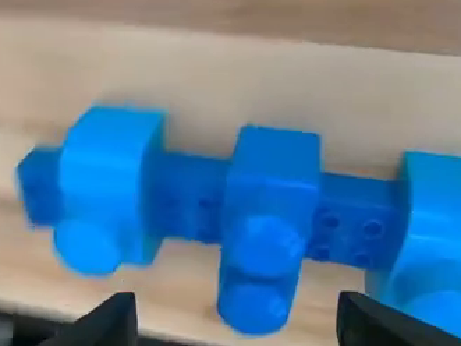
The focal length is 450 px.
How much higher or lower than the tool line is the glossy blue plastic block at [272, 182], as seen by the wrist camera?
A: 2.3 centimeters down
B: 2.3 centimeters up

B: 2.3 centimeters up

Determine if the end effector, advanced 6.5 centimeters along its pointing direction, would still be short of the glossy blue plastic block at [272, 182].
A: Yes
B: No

B: No

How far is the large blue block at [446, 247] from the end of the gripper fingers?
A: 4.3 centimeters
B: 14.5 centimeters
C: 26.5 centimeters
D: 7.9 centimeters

D: 7.9 centimeters

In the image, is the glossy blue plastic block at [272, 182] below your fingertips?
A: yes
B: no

B: no

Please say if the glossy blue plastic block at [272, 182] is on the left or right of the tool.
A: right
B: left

A: right

